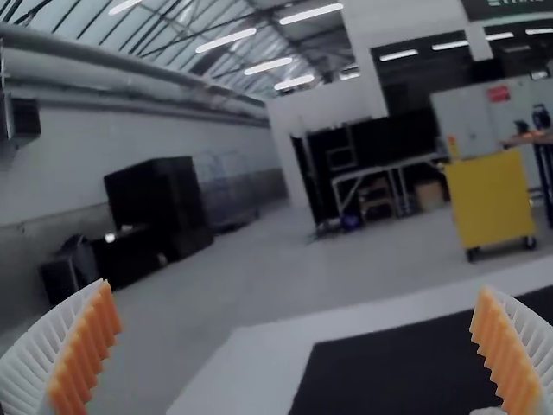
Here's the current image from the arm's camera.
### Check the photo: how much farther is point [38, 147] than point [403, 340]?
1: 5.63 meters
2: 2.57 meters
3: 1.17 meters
1

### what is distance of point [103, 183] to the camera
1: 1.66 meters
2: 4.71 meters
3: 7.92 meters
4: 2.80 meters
3

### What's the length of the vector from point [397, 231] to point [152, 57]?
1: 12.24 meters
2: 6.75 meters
2

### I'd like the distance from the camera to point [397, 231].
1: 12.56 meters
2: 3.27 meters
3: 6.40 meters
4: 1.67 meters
3

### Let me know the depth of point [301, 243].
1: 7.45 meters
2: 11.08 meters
1

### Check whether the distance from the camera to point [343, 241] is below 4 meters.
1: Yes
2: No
2

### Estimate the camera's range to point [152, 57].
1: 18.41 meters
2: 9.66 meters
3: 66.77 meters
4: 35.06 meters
2

